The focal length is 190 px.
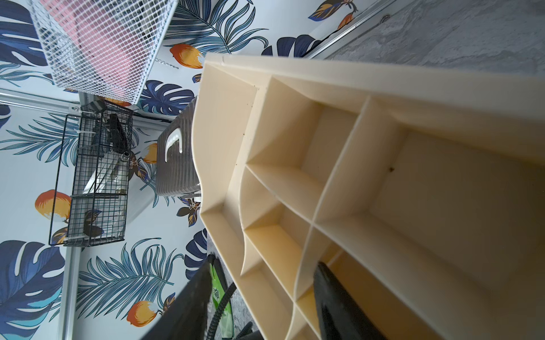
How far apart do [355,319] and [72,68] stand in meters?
0.409

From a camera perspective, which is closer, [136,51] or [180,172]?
[136,51]

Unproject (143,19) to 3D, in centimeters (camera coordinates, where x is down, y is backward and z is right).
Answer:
(-14.7, -20.4, -13.0)

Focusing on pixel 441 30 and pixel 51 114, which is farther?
pixel 51 114

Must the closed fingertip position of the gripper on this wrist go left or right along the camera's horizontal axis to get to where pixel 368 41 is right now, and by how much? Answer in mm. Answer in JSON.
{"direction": "right", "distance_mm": 183}

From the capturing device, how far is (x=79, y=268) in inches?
21.54

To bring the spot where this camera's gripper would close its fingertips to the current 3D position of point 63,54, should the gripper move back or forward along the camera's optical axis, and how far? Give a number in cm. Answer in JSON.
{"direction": "forward", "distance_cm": 15.6}

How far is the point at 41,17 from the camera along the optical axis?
22.0 centimetres

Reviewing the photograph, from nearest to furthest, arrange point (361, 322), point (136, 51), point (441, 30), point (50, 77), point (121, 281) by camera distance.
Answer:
point (361, 322), point (136, 51), point (441, 30), point (50, 77), point (121, 281)

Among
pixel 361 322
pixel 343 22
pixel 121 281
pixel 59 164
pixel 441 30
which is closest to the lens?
pixel 361 322

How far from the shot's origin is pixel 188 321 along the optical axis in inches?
2.66

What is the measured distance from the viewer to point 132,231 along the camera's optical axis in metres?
0.647

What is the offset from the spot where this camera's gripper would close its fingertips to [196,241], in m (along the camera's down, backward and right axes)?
(0.235, -0.682, -0.277)

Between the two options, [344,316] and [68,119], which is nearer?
[344,316]

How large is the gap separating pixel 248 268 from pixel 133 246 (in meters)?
0.669

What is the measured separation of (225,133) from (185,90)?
50.1 centimetres

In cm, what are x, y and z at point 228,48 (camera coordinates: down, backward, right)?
(-25.4, -44.0, -8.2)

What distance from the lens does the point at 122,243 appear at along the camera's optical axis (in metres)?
0.624

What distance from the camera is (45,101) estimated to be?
542 mm

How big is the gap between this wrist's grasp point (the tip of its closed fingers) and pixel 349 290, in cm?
5.8

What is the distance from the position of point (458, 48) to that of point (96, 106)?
0.772 m

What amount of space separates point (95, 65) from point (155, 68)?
0.803 ft

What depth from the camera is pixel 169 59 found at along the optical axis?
46.0cm

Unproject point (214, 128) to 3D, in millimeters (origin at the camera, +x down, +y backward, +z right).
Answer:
(-31, -164, -43)

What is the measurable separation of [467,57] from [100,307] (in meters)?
0.968

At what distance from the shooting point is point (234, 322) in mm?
575

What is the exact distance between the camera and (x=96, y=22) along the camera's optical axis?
0.223m
